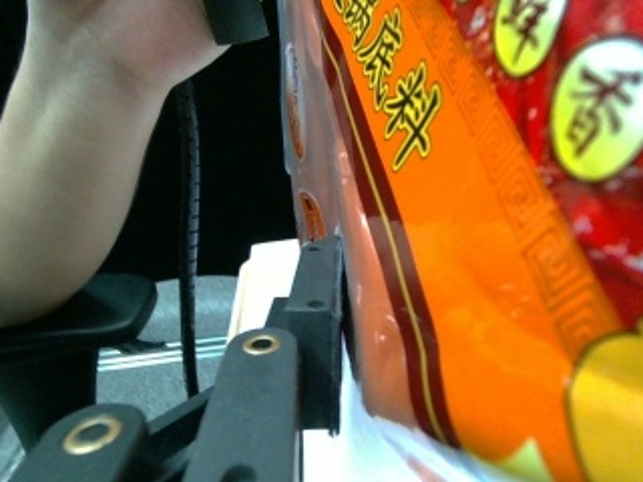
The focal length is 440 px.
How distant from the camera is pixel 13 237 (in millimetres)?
284

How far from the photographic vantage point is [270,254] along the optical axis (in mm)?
462

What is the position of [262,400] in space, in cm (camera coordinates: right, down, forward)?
(-0.8, 2.3, 6.3)

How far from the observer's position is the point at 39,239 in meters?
0.285

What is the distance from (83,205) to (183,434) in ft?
0.773

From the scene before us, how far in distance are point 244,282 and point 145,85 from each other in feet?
0.782

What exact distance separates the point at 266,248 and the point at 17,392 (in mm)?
244

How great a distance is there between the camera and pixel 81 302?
0.388 m

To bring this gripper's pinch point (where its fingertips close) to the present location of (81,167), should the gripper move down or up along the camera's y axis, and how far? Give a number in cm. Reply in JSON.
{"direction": "up", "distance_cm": 4.6}

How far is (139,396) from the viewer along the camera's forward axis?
1.254 m

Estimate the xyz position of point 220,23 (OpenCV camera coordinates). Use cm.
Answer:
(-4.3, -9.3, 19.0)

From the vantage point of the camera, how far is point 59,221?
0.904ft

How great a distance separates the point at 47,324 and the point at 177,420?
351 mm

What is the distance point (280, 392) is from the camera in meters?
0.064

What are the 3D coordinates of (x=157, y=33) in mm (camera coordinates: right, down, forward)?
(-72, -92, 199)

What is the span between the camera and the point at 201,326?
4.920ft

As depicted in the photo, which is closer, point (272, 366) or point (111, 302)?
point (272, 366)

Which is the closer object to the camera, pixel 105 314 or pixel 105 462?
pixel 105 462

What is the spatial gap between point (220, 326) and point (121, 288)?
1.124 metres

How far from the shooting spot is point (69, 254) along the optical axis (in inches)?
11.73

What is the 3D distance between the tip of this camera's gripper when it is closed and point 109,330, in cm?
31.2

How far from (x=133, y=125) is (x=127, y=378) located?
4.181ft

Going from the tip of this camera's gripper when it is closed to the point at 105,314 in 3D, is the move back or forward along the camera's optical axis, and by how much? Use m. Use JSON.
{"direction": "forward", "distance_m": 0.259}

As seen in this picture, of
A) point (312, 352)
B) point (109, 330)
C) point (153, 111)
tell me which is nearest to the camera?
point (312, 352)

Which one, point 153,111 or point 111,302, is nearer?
point 153,111

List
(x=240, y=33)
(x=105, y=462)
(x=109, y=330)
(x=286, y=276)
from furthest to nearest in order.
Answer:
(x=286, y=276)
(x=109, y=330)
(x=240, y=33)
(x=105, y=462)

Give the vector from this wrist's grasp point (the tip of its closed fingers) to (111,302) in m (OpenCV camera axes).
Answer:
(-0.195, 0.046, 0.274)
